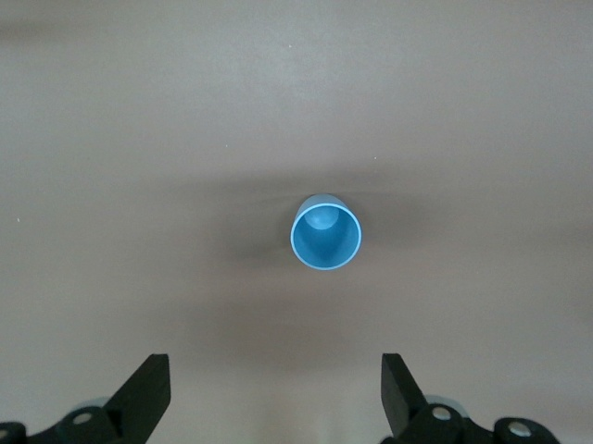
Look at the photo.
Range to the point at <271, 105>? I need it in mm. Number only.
451
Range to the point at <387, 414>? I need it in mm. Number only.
141
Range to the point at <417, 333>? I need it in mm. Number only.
565
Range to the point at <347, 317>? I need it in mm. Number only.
554
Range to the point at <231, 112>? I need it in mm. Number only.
453
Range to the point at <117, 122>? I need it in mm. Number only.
454
